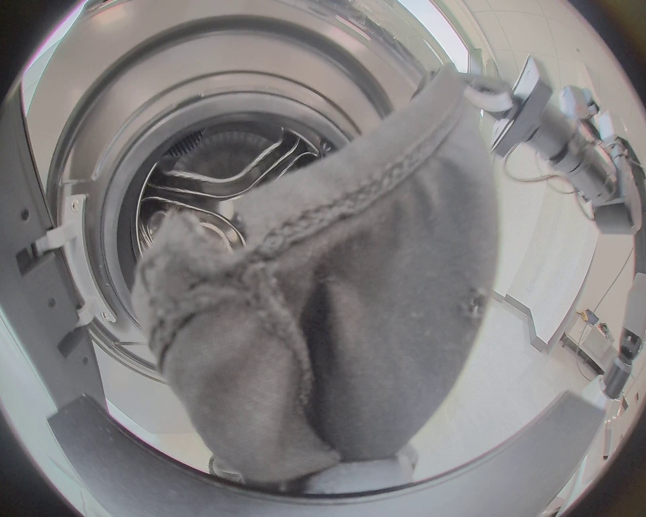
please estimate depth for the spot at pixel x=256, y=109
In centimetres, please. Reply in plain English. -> From the viewpoint of this photo, the spot at pixel x=256, y=109 is 10.7 centimetres away.
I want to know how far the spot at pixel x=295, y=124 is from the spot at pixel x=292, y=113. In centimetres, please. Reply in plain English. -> The estimated distance from the spot at pixel x=292, y=113 to the spot at pixel x=295, y=124 is 1.2 centimetres.
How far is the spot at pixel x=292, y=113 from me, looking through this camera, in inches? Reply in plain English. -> The camera sees the spot at pixel x=292, y=113 at a depth of 4.7 inches.
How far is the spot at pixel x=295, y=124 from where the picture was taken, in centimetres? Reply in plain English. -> In this image, the depth of the spot at pixel x=295, y=124 is roughly 13.1 centimetres.
